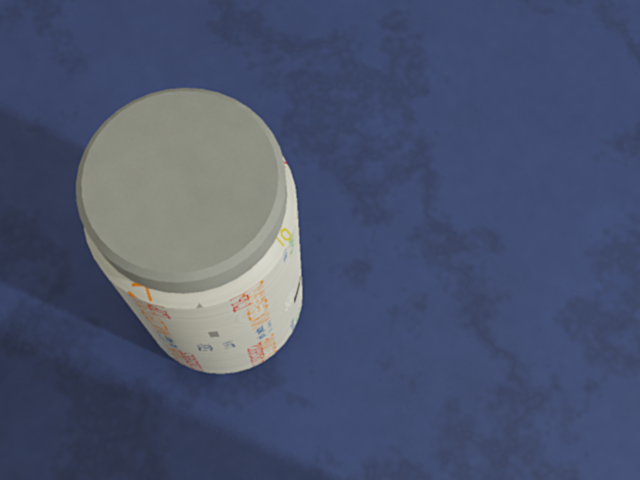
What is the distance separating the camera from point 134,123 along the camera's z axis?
253 mm

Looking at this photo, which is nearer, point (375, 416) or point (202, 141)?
point (202, 141)

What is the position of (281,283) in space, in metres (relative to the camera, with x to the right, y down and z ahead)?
(-0.012, 0.013, 0.284)

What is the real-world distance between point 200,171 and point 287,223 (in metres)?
0.031

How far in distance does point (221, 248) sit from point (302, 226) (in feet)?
0.442

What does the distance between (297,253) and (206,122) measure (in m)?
0.060

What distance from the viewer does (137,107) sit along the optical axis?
0.255m

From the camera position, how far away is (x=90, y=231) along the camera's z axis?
0.801 feet

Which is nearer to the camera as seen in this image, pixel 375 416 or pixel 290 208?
pixel 290 208

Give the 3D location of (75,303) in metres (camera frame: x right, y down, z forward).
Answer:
(-0.097, 0.025, 0.364)

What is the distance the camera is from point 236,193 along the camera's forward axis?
24.7cm

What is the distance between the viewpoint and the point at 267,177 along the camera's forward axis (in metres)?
0.248

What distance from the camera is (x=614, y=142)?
0.387 meters

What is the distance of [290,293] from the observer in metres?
0.308

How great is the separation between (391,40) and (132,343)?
17.1 centimetres

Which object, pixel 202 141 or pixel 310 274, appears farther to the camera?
pixel 310 274

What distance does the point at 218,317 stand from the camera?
0.271 m
